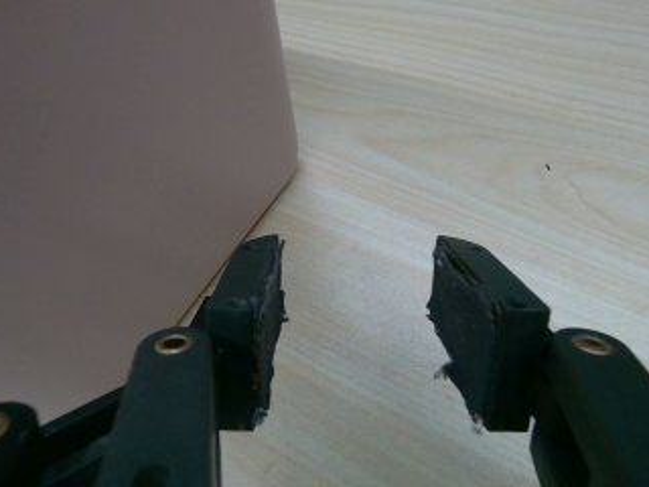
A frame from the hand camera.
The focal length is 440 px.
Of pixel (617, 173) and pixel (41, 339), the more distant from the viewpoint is pixel (617, 173).
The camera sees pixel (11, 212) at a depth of 0.089 metres.
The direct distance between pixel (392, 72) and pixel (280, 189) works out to 0.097 metres.
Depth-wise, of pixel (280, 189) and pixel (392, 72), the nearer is pixel (280, 189).
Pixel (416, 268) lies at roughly 0.170 metres from the camera.
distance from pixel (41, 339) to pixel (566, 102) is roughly 0.232 metres
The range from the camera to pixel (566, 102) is 0.212 metres.
